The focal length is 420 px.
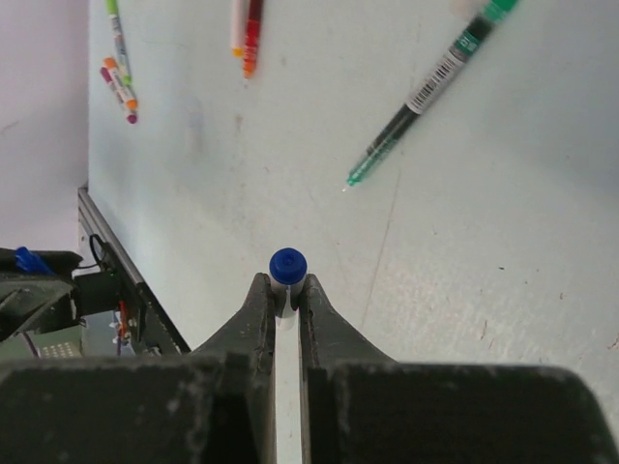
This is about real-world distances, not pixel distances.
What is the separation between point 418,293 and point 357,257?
1.78 inches

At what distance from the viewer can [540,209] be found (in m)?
0.171

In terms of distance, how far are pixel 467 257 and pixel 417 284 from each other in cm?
3.3

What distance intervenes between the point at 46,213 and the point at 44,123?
0.603ft

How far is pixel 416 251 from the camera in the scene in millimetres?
219

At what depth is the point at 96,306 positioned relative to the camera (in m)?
0.598

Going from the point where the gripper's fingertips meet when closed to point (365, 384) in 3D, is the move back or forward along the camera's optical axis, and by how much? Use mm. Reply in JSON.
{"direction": "back", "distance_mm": 110}

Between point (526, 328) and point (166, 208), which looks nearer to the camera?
point (526, 328)

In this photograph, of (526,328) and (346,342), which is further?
(526,328)

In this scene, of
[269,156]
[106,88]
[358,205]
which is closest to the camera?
[358,205]

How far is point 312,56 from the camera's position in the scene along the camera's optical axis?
0.863 feet

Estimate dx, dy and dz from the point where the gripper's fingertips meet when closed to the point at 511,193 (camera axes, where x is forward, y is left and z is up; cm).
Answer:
(3.0, -9.3, 3.4)

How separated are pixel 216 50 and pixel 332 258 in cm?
21.4

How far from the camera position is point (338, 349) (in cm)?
8.2

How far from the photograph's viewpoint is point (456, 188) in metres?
0.198

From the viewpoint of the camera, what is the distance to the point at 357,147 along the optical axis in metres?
0.243

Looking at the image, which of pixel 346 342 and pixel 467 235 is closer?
pixel 346 342

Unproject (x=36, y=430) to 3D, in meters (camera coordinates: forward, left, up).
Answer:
(0.031, 0.021, -0.015)

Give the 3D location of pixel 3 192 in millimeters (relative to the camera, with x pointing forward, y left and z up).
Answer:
(750, 576, 74)

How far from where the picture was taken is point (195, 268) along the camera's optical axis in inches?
16.99

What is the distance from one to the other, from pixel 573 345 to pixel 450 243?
0.065 meters

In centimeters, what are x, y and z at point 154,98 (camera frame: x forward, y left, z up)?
(46.9, 17.9, 15.4)

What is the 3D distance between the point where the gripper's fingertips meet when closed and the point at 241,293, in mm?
225

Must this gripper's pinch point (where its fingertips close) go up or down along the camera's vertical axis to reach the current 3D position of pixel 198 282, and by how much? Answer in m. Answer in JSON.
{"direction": "down", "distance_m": 0.035}

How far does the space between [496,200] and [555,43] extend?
6.4 centimetres

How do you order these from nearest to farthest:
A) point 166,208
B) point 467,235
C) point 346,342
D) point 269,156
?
1. point 346,342
2. point 467,235
3. point 269,156
4. point 166,208

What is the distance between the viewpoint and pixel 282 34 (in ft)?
0.929
